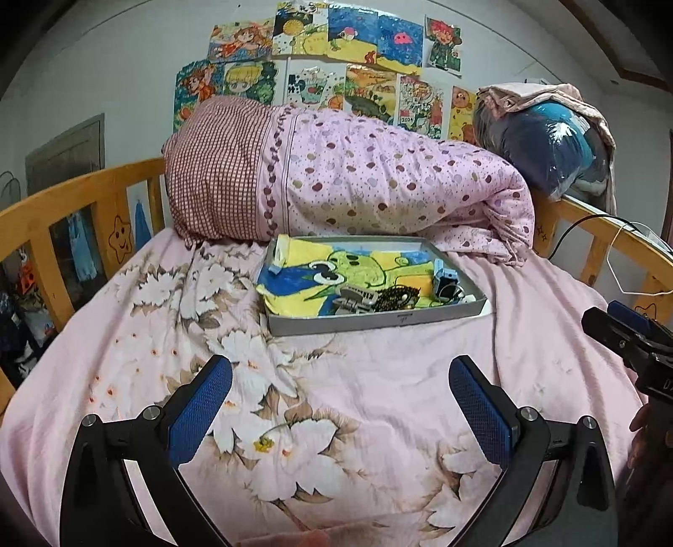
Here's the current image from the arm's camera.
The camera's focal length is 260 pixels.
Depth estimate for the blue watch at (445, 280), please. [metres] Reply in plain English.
The depth of the blue watch at (445, 280) is 0.395 m.
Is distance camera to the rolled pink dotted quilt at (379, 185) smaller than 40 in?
Yes.
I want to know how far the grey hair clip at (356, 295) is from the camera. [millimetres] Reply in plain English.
The grey hair clip at (356, 295) is at a depth of 355 mm.
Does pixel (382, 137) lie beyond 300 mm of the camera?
Yes.
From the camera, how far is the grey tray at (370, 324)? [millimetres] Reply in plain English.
Measured from the camera, the grey tray at (370, 324) is 345 mm away.
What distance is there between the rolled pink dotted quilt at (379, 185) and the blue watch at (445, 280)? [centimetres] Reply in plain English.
Measured in 3D, the distance from the rolled pink dotted quilt at (379, 185) to the blue watch at (445, 280) is 22.8 cm.
